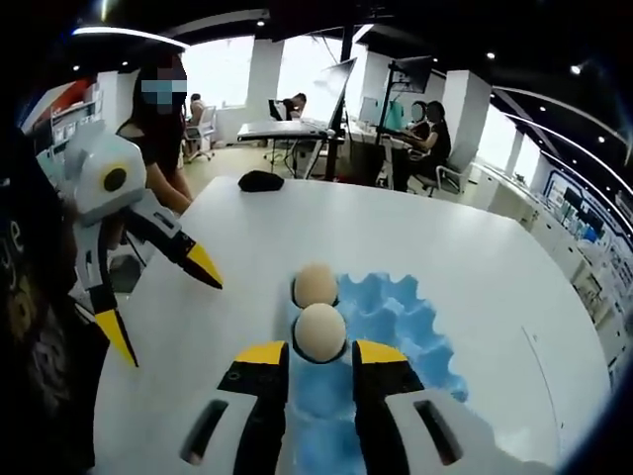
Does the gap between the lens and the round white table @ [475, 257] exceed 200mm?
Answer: yes
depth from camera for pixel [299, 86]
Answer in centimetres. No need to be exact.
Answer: 327cm
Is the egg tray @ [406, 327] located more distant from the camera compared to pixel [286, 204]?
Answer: no
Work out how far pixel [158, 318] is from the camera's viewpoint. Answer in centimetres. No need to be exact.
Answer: 16cm
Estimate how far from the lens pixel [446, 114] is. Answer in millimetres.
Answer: 2923mm
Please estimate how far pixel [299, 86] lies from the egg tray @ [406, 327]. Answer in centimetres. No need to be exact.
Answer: 449cm
